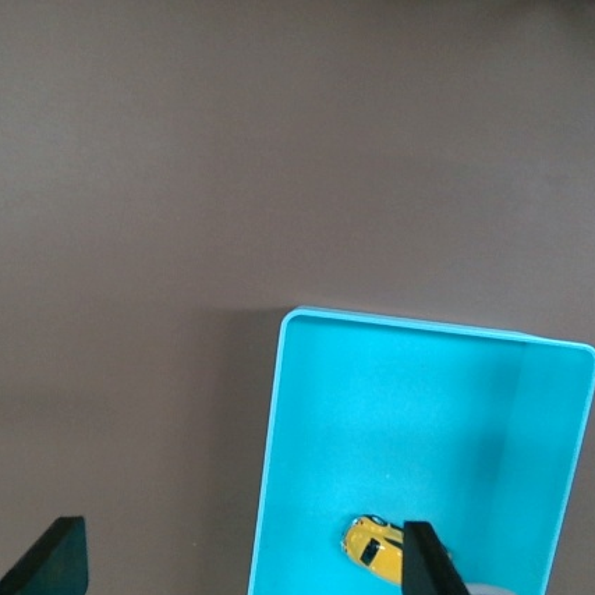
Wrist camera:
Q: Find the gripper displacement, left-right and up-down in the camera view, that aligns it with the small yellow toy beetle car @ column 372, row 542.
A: Right 9.6 cm, then down 17.1 cm.
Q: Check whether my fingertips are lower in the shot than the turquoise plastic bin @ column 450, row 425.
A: Yes.
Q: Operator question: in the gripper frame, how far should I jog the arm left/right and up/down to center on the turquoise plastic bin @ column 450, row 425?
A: Right 17.2 cm, then down 6.5 cm.
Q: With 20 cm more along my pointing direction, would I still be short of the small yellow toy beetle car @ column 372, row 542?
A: Yes.
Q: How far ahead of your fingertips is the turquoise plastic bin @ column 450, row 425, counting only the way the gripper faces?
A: 34.3 cm.
